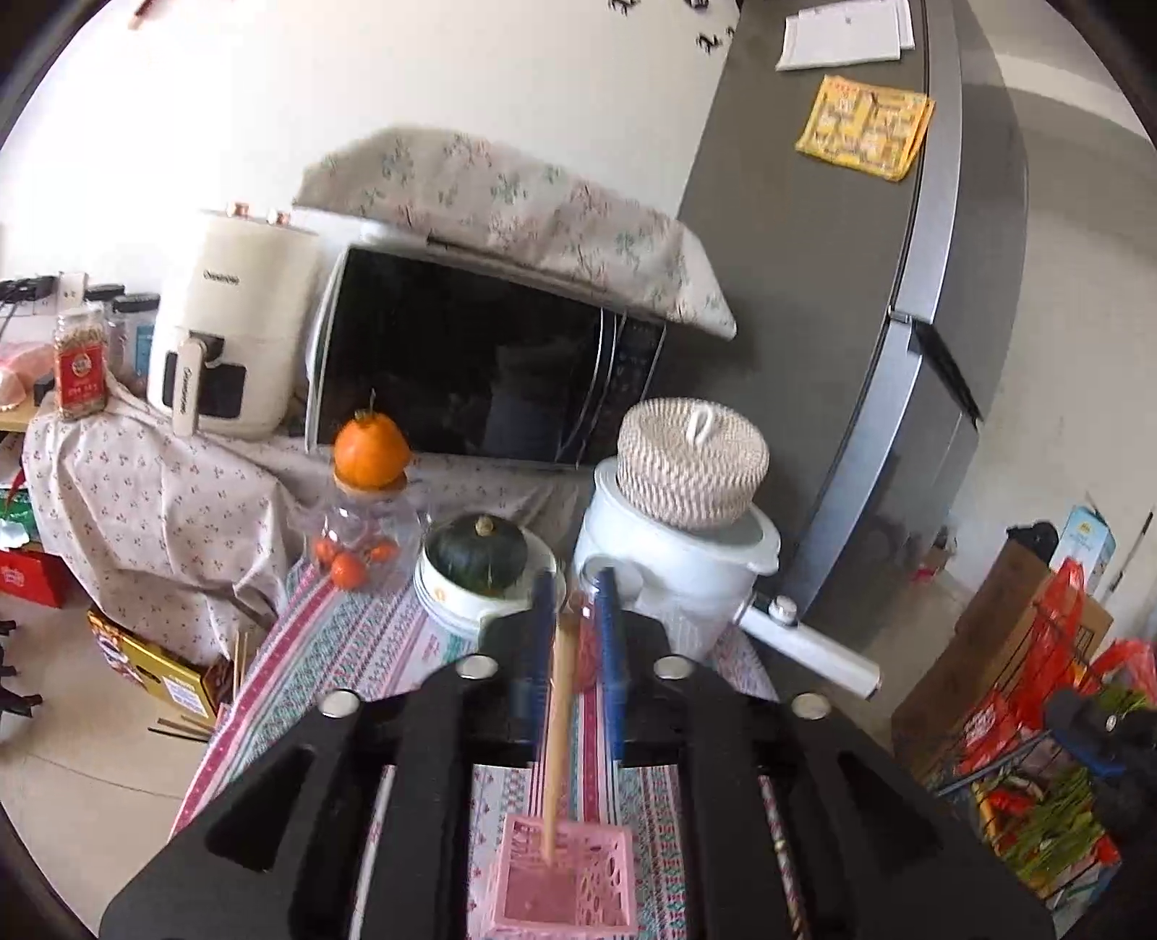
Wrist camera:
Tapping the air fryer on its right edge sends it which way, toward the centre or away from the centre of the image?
Away from the centre.
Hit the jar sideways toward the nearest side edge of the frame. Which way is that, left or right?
Left.
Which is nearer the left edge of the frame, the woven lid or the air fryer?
The air fryer.
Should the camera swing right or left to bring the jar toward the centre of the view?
Left.
